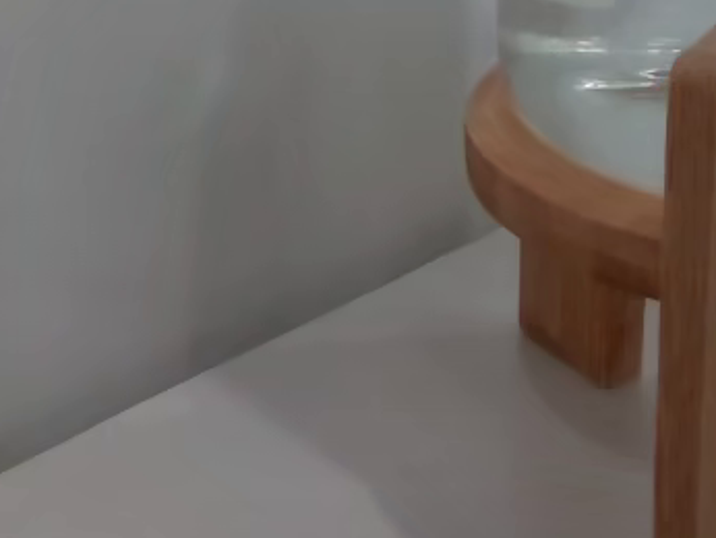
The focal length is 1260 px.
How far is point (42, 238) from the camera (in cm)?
32.5
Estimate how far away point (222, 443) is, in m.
0.331
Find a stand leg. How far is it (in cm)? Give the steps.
Position in the image: (578, 317)
Opposite edges: (523, 271), (640, 352)
Apparent size = √((640 − 523)² + (352 − 271)²) = 142 px
Actual size ≈ 4.0 cm
Distance = focal length × actual size ÷ apparent size = 1260 × 4.0 ÷ 142 = 35.5 cm
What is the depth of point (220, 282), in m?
0.373
